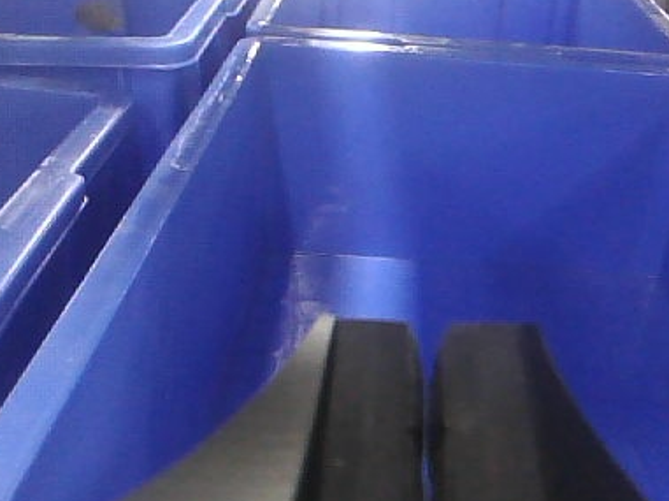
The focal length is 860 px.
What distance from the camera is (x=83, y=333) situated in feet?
1.004

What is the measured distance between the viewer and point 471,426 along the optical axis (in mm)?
91

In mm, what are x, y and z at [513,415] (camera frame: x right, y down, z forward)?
(19, 17, 93)

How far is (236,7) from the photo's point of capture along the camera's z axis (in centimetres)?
62.8

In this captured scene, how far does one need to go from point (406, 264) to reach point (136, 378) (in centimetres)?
35.2

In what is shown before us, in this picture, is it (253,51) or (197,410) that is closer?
(197,410)

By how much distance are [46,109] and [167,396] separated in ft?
0.684

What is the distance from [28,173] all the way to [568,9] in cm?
71.4

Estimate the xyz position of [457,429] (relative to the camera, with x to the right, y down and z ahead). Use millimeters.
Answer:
(13, 19, 91)

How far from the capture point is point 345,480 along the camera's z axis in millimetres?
90

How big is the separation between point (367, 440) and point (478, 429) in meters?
0.012

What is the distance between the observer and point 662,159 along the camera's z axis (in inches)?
24.33

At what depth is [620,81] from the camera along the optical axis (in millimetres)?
597

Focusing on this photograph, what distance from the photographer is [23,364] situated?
361 millimetres

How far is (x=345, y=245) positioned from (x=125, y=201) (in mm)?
216

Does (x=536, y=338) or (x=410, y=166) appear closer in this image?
(x=536, y=338)

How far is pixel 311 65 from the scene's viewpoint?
60.6 centimetres

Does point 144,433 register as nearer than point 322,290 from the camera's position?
Yes

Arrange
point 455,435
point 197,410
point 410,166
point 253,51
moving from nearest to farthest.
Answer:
1. point 455,435
2. point 197,410
3. point 253,51
4. point 410,166

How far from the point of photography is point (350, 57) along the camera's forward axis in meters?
0.602

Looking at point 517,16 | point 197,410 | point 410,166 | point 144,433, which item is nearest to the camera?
point 144,433

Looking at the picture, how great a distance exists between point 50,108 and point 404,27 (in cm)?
61.0

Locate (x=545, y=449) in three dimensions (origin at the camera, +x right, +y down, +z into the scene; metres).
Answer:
(0.021, 0.020, 0.087)
